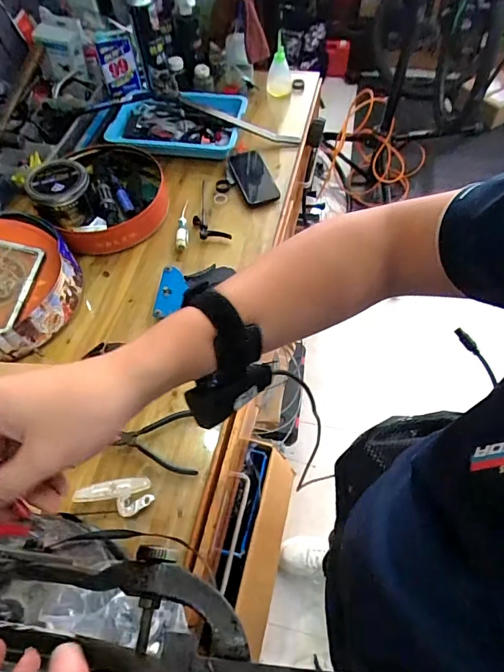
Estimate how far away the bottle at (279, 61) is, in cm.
118.6
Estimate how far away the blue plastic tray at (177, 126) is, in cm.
107.2
